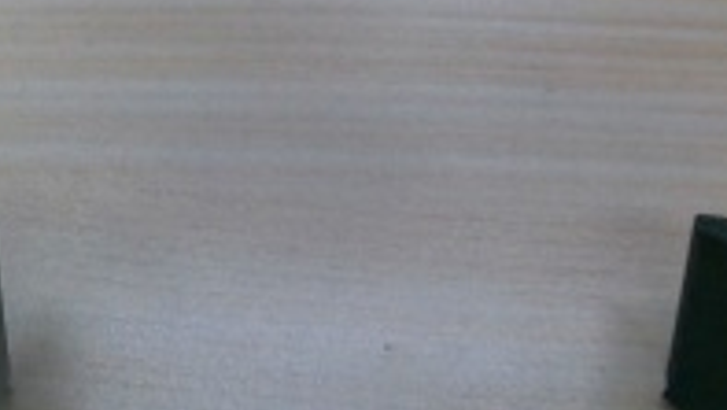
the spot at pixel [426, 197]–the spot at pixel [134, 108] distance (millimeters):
50
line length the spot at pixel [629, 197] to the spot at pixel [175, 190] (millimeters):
72
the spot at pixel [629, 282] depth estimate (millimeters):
127
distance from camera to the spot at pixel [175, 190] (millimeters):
125
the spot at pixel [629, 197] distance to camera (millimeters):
134
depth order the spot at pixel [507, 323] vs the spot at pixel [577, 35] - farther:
spot at pixel [577, 35]
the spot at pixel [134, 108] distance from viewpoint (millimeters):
130
